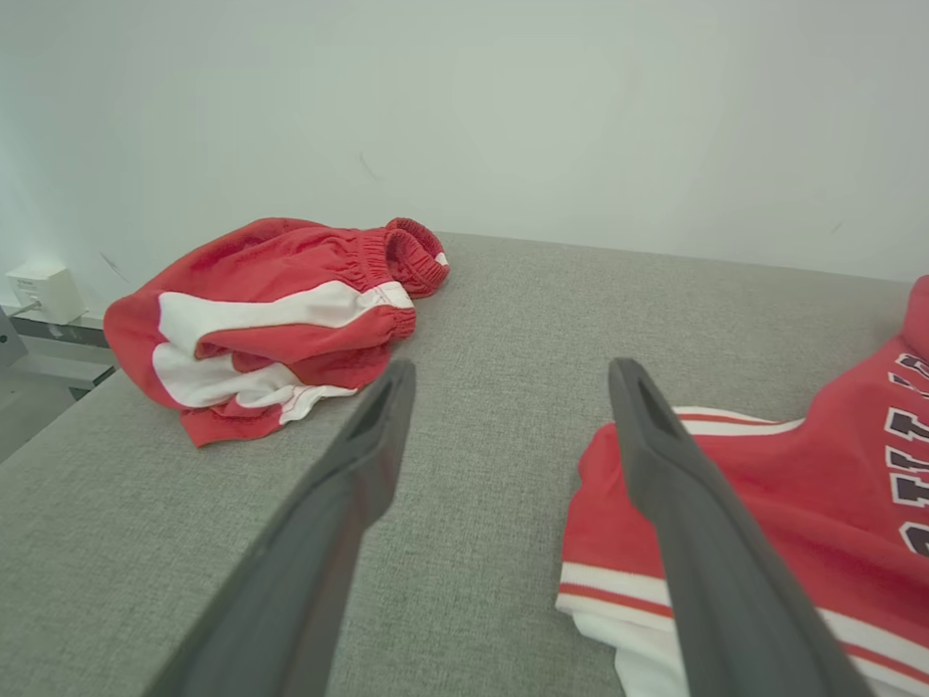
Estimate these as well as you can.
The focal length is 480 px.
Operator: Is the small white box at (43, 284) thinner than 60mm across?
Robot: no
Operator: Would a person carrying the garment at (251, 334) over to the small white box at (43, 284) have to move it toward the right or the left side of the photo?
Robot: left
Operator: If the small white box at (43, 284) stays put, does the garment at (251, 334) need a nudge closer to the camera or farther from the camera to meet it?
Robot: farther
